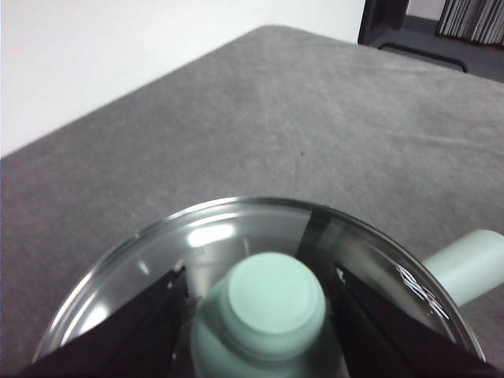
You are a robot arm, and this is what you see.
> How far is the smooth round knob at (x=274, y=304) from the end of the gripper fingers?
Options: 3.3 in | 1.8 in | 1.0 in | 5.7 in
1.0 in
